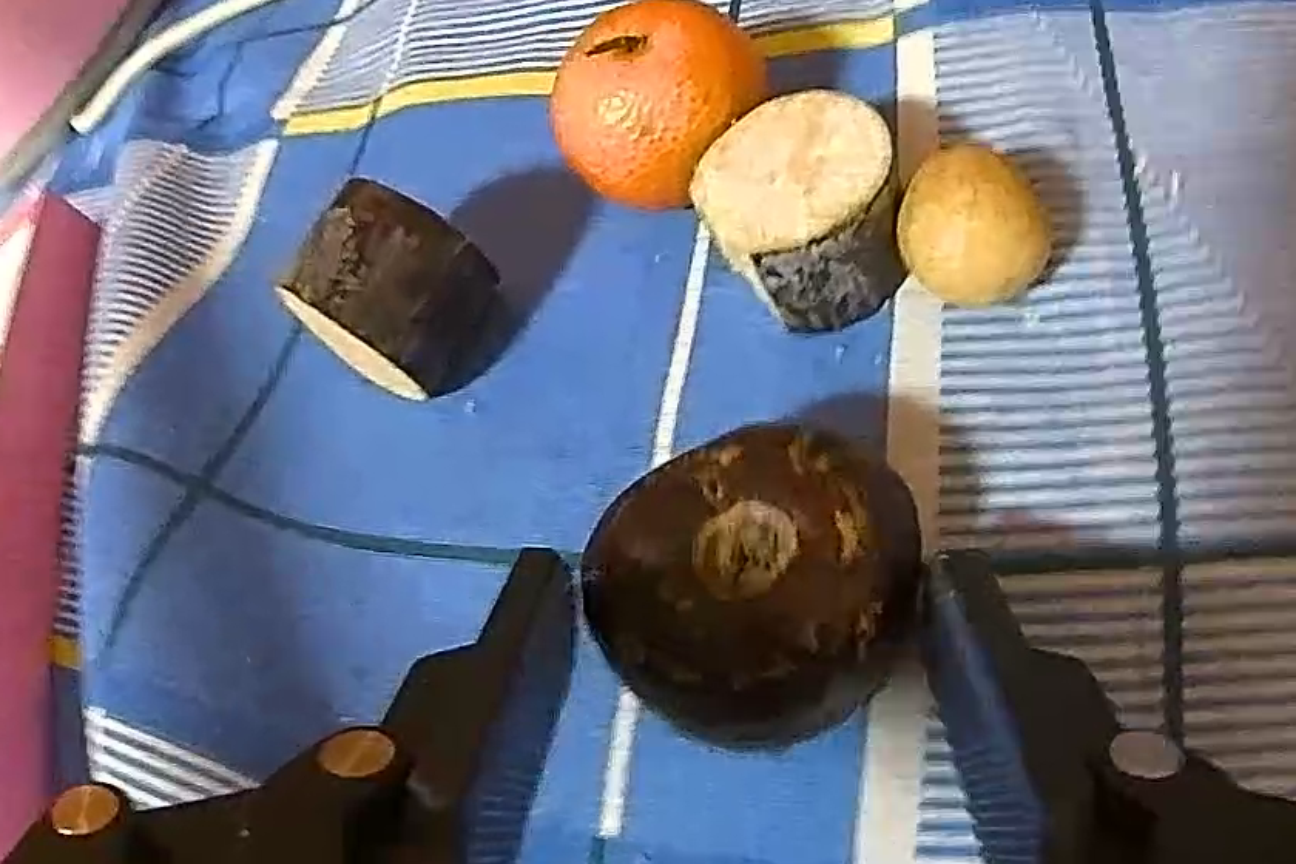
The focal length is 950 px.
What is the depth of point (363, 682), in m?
0.142
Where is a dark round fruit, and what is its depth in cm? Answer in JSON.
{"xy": [755, 574], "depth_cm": 10.5}
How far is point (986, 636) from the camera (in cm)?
9.4
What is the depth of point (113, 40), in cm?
30.3
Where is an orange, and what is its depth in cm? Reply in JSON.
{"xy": [653, 79], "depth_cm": 15.2}
